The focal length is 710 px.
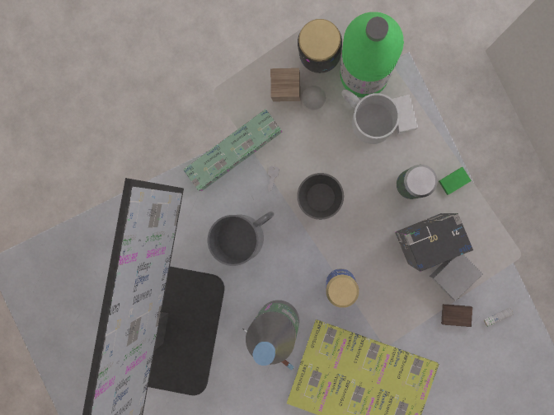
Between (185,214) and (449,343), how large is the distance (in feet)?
1.72

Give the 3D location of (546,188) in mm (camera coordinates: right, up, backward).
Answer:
(713, 51, -1862)

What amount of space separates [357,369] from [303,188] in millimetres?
334

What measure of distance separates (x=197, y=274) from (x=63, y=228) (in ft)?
0.85

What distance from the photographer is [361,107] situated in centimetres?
125.8

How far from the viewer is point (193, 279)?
4.169 ft

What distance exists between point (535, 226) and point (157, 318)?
1143 millimetres

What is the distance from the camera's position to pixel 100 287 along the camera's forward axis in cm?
129.2

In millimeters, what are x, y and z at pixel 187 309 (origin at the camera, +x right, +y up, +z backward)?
(-160, -182, -1271)

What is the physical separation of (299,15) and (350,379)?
41.68 inches

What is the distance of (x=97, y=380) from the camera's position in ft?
2.82

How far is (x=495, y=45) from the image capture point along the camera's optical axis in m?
1.78

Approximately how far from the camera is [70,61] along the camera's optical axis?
1953 millimetres

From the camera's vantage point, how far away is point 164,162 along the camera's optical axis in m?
1.93

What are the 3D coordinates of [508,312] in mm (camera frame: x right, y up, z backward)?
(403, -183, -1228)

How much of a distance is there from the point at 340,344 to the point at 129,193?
21.92 inches

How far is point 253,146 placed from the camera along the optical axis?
1237 millimetres

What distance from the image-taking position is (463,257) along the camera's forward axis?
120.4cm
